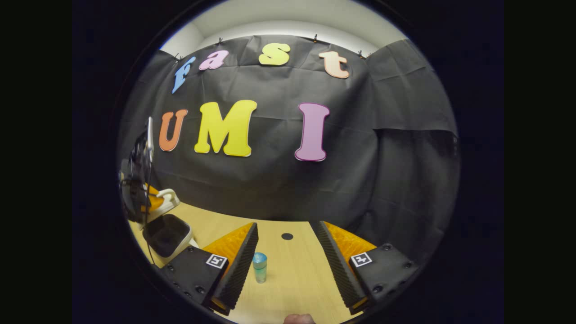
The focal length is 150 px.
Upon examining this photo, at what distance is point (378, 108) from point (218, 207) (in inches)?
48.51

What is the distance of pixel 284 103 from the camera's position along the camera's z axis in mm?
675

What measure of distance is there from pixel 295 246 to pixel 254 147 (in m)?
0.539

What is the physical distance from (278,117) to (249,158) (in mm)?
270

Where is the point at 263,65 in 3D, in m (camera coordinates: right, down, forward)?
(-0.155, -0.707, 0.684)

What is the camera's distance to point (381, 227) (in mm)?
637

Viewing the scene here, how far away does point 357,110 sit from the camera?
2.442ft

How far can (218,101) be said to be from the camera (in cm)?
67.7

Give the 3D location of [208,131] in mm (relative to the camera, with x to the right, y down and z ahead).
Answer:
(-437, -206, 672)

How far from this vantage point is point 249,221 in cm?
67.1

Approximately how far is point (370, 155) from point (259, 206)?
2.313ft

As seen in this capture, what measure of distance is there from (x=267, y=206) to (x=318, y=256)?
390mm

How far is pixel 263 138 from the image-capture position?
0.666m

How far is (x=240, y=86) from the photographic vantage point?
68.1cm

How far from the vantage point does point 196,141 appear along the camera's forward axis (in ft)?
2.215

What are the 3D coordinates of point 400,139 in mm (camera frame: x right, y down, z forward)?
(645, -160, 616)

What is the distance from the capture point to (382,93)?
2.333 ft

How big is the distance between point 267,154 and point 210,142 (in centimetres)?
33.2
